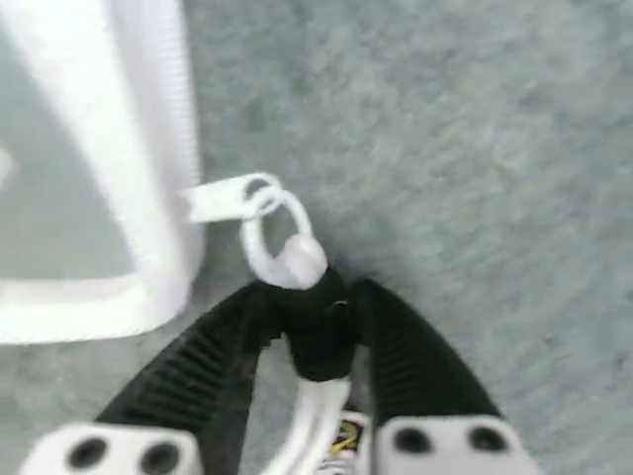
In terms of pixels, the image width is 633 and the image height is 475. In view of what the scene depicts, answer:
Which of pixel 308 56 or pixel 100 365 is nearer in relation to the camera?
pixel 308 56

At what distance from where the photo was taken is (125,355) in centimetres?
13.5

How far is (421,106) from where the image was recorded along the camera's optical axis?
0.103 meters

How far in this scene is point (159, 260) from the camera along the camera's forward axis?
11.9 cm

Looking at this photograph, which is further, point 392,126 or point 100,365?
point 100,365

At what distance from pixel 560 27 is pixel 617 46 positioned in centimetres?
1.4

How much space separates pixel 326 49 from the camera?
98 mm

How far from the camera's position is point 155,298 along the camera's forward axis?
0.406 feet

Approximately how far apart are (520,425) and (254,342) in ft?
0.308

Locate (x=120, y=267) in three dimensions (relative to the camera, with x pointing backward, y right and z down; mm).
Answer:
(-120, -51, 9)

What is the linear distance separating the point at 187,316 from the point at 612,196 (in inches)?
4.66

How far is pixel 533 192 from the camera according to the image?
111 millimetres

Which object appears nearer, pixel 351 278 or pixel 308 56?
pixel 308 56

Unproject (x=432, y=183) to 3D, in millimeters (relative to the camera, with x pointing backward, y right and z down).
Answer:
(-111, 30, -12)

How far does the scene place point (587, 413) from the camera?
0.141m

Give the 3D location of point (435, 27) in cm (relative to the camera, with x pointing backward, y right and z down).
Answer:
(-9.6, 2.6, -4.4)

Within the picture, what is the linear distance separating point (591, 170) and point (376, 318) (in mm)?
63

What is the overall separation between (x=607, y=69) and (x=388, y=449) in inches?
3.61

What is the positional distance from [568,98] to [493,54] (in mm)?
20

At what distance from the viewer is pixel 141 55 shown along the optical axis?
9.9 centimetres

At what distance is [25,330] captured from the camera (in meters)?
0.128
